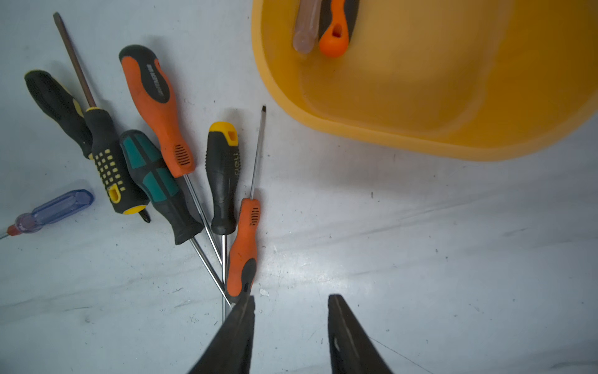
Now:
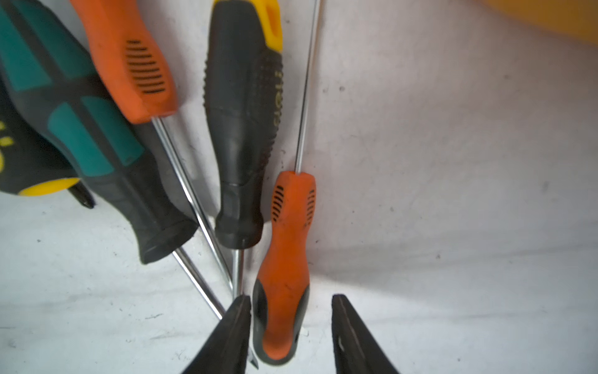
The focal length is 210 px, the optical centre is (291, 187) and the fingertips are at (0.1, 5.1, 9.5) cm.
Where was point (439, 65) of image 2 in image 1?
[309, 143]
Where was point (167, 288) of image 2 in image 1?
[186, 269]
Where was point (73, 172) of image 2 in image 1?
[147, 201]
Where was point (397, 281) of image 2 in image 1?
[311, 253]
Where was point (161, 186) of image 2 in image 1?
[186, 207]
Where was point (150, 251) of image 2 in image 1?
[180, 236]
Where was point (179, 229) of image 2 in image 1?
[194, 226]
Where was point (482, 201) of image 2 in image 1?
[344, 204]
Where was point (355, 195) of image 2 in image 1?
[282, 206]
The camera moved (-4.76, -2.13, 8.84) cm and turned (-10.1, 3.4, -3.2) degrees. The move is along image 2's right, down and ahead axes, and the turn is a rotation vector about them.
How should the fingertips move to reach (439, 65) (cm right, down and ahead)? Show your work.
In image 1: (309, 143)
Lens distortion: small
Corrected for the turn = (309, 143) rotated by (10.1, -3.4, 3.2) degrees = (301, 104)
Shift in x = 301 - 439 = -138 px
Pixels from centre = 301 - 291 = 10 px
Depth = (focal length * move right - pixels from centre * move ahead) / shift = (210 * (-4.76) - 10 * 8.84) / (-138) = (-999.6 - 88.4) / (-138) = -1088 / (-138) = 7.9 cm
Right of the camera ≈ 5.6 cm
Down from the camera ≈ -4.3 cm
Offset = (right, down, depth) - fingertips = (5.6, -4.3, 7.9) - (0.1, 5.1, 9.5) = (5.5, -9.4, -1.6) cm
Between the fingers? no
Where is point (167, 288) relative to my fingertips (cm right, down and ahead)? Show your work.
In image 1: (186, 269)
Lens distortion: small
Corrected for the turn = (186, 269) rotated by (10.1, -3.4, 3.2) degrees = (172, 224)
Shift in y = 224 - 288 = -64 px
Pixels from centre = 224 - 187 = 37 px
Depth = (focal length * move down - pixels from centre * move ahead) / shift = (210 * (-2.13) - 37 * 8.84) / (-64) = (-447.3 - 327.08) / (-64) = -774.38 / (-64) = 12.1 cm
Right of the camera ≈ -7.2 cm
Down from the camera ≈ 5.5 cm
Offset = (right, down, depth) - fingertips = (-7.2, 5.5, 12.1) - (0.1, 5.1, 9.5) = (-7.3, 0.4, 2.6) cm
Between the fingers? no
